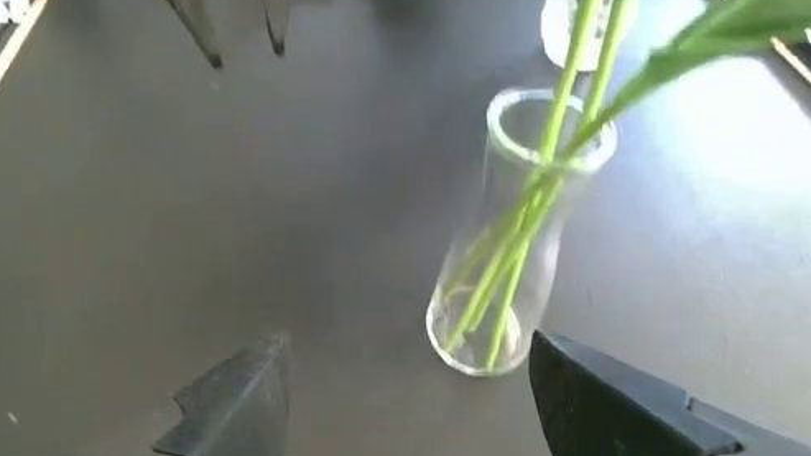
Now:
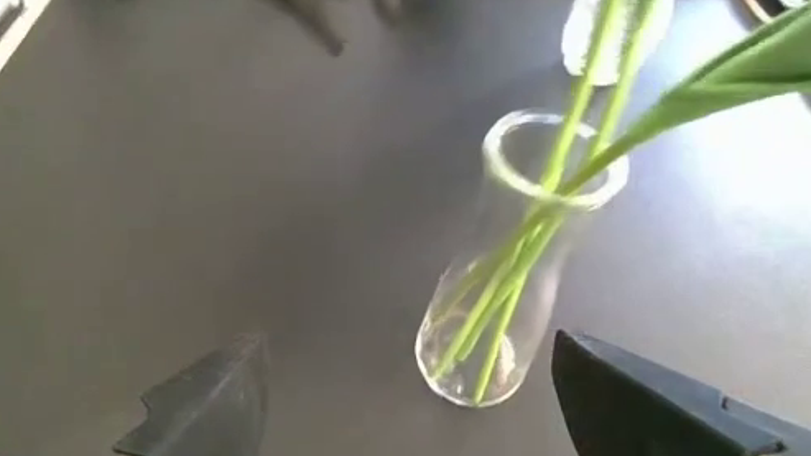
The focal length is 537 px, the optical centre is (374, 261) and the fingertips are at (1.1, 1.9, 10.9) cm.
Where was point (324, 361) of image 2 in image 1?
[339, 341]
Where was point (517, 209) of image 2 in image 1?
[517, 181]
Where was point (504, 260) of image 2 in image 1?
[507, 231]
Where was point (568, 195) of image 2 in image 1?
[565, 160]
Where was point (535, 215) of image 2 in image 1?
[534, 183]
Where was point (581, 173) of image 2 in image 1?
[576, 139]
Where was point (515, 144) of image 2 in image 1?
[514, 117]
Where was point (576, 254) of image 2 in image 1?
[573, 221]
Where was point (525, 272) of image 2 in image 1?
[527, 241]
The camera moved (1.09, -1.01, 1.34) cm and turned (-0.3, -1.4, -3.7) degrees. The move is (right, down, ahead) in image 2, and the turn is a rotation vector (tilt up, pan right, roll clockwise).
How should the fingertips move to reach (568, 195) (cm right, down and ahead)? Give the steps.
Same point in image 1: (565, 160)
Lens distortion: small
Without the rotation = (565, 160) rotated by (0.3, 1.4, 3.7) degrees = (586, 169)
Parallax in y = 169 - 195 = -26 px
Pixels from centre = 169 - 261 = -92 px
Depth = (focal length * move down - pixels from centre * move ahead) / parallax = (537 * (-1.01) - (-92) * 1.34) / (-26) = (-542.37 - (-123.28)) / (-26) = -419.09 / (-26) = 16.1 cm
Right of the camera = (x - centre x) * depth / focal length = (568 - 374) * 16.1 / 537 = 5.8 cm
Down from the camera = (y - centre y) * depth / focal length = (195 - 261) * 16.1 / 537 = -2.0 cm
Offset = (right, down, depth) - fingertips = (5.8, -2.0, 16.1) - (1.1, 1.9, 10.9) = (4.7, -3.9, 5.2) cm
If I closed now, would that point be between the fingertips? no
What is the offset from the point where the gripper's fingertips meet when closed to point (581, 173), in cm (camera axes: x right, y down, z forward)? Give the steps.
Same point in image 1: (576, 139)
Lens distortion: small
Without the rotation = (576, 139) rotated by (0.3, 1.4, 3.7) degrees = (599, 149)
Parallax in y = 149 - 173 = -24 px
Pixels from centre = 149 - 261 = -112 px
Depth = (focal length * move down - pixels from centre * move ahead) / parallax = (537 * (-1.01) - (-112) * 1.34) / (-24) = (-542.37 - (-150.08)) / (-24) = -392.29 / (-24) = 16.3 cm
Right of the camera = (x - centre x) * depth / focal length = (581 - 374) * 16.3 / 537 = 6.3 cm
Down from the camera = (y - centre y) * depth / focal length = (173 - 261) * 16.3 / 537 = -2.7 cm
Offset = (right, down, depth) - fingertips = (6.3, -2.7, 16.3) - (1.1, 1.9, 10.9) = (5.2, -4.6, 5.4) cm
If I closed now, would that point be between the fingertips? no
